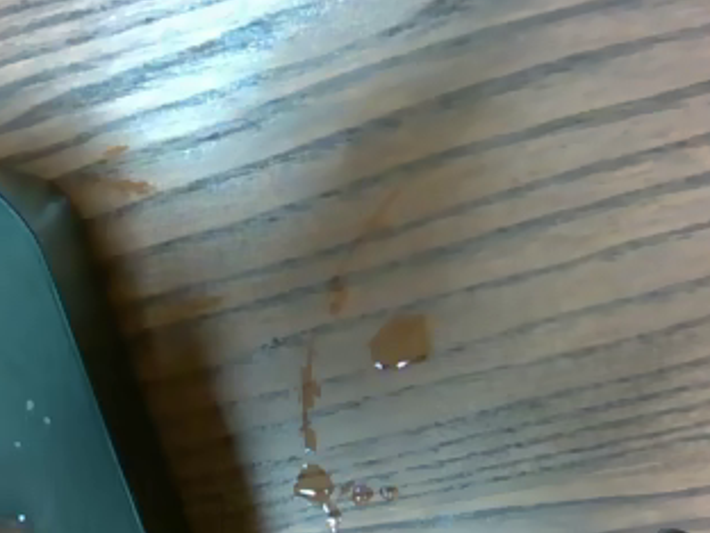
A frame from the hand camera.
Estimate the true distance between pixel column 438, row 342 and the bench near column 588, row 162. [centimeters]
5.0
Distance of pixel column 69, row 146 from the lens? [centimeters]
15.7
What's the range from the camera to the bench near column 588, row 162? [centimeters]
16.3
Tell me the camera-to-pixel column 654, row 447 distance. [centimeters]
17.9
